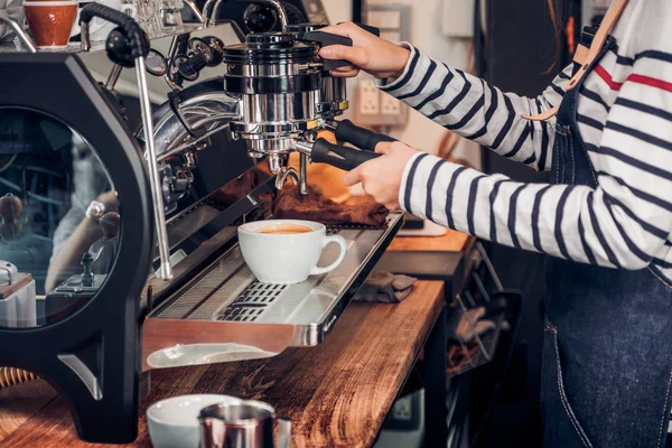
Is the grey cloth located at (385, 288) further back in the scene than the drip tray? yes
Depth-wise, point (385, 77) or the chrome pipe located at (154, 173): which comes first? chrome pipe located at (154, 173)
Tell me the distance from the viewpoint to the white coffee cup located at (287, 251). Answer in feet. 6.3
